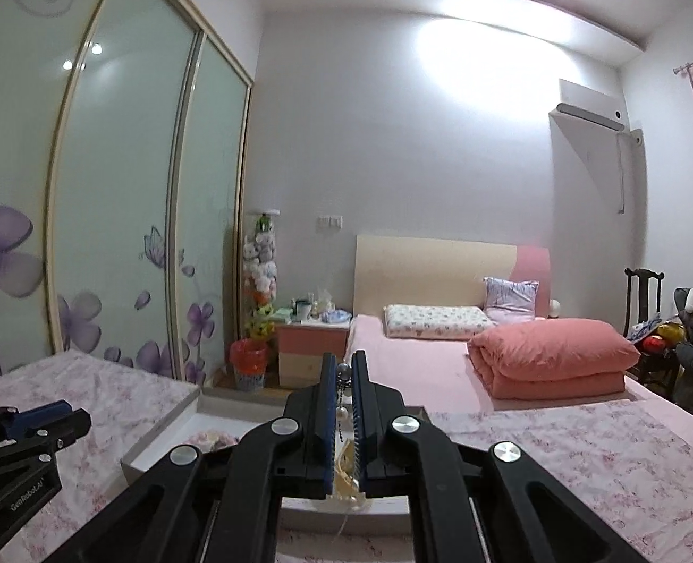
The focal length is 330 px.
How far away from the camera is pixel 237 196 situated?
2.27 metres

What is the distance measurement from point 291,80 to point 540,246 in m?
2.34

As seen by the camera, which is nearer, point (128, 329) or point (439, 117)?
point (128, 329)

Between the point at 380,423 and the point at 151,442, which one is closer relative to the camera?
the point at 380,423

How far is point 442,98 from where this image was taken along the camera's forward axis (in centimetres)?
216.0

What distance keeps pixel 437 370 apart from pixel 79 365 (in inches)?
52.76

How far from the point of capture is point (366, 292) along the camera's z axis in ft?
7.41

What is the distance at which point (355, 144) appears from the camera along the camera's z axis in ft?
7.37

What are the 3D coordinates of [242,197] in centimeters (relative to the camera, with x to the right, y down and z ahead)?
(-78.7, -63.5, 233.6)

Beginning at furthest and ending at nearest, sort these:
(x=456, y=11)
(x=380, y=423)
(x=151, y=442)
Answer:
(x=456, y=11)
(x=151, y=442)
(x=380, y=423)

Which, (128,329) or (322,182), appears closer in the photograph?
(128,329)

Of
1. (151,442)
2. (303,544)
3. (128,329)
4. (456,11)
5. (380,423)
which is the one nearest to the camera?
(380,423)

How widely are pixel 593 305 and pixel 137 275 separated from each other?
3.17m

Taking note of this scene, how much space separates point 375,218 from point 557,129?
1752 mm

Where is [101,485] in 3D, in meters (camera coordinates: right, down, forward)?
(-0.256, 0.214, 0.219)

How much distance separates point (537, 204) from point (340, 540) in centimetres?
258.4

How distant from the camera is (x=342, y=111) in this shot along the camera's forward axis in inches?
87.74

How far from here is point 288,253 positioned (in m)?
2.35

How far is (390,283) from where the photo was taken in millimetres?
2242

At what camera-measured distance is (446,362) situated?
4.852 ft

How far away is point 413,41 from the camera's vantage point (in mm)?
2121

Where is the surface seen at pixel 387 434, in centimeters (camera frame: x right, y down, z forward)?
(1.1, 4.0, 7.8)

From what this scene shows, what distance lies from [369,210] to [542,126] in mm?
1642
